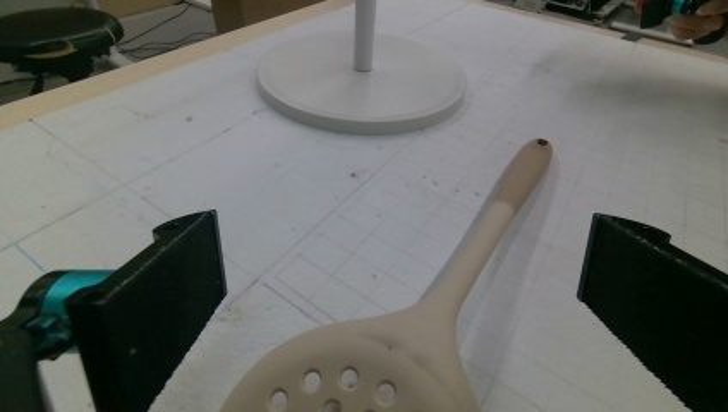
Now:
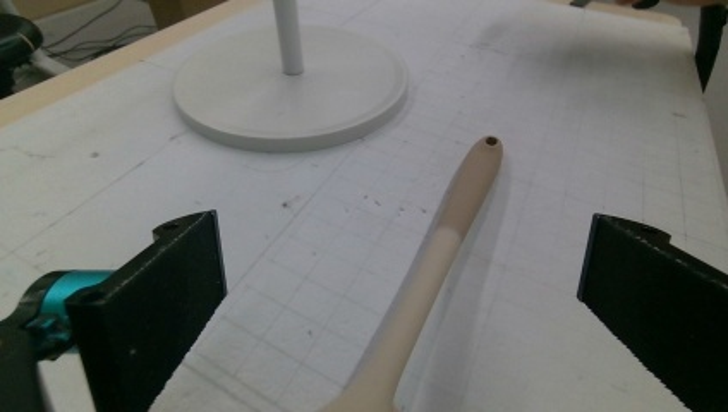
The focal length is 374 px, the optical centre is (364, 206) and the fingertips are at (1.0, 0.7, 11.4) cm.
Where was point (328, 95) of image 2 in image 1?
[394, 91]
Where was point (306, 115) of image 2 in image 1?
[374, 105]
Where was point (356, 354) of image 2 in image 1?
[414, 297]
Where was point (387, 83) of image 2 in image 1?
[447, 87]
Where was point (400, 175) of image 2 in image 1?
[456, 163]
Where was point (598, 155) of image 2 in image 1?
[642, 167]
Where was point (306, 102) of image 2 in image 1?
[373, 94]
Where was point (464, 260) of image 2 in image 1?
[513, 236]
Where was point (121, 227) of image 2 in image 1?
[211, 177]
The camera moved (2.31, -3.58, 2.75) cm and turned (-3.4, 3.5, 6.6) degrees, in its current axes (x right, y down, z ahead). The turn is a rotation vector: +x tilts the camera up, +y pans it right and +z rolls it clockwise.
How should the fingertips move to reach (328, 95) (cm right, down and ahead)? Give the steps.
Match in image 1: (394, 91)
Lens distortion: small
Without the rotation = (394, 91) rotated by (3.4, -3.5, -6.6) degrees = (357, 65)
Parallax in y = 65 - 95 = -30 px
Pixels from centre = 65 - 206 = -141 px
Depth = (focal length * move down - pixels from centre * move ahead) / parallax = (374 * (-3.58) - (-141) * 2.75) / (-30) = (-1338.92 - (-387.75)) / (-30) = -951.17 / (-30) = 31.7 cm
Right of the camera = (x - centre x) * depth / focal length = (328 - 364) * 31.7 / 374 = -3.1 cm
Down from the camera = (y - centre y) * depth / focal length = (95 - 206) * 31.7 / 374 = -9.4 cm
Offset = (right, down, depth) - fingertips = (-3.1, -9.4, 31.7) - (1.0, 0.7, 11.4) = (-4.1, -10.1, 20.3) cm
Between the fingers? no
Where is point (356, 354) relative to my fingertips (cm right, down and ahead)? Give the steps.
Match in image 1: (414, 297)
Lens distortion: small
Without the rotation = (414, 297) rotated by (3.4, -3.5, -6.6) degrees = (399, 268)
Parallax in y = 268 - 354 = -86 px
Pixels from centre = 268 - 206 = 62 px
Depth = (focal length * move down - pixels from centre * move ahead) / parallax = (374 * (-3.58) - 62 * 2.75) / (-86) = (-1338.92 - 170.5) / (-86) = -1509.42 / (-86) = 17.6 cm
Right of the camera = (x - centre x) * depth / focal length = (356 - 364) * 17.6 / 374 = -0.4 cm
Down from the camera = (y - centre y) * depth / focal length = (354 - 206) * 17.6 / 374 = 7.0 cm
Offset = (right, down, depth) - fingertips = (-0.4, 7.0, 17.6) - (1.0, 0.7, 11.4) = (-1.4, 6.3, 6.2) cm
Between the fingers? no
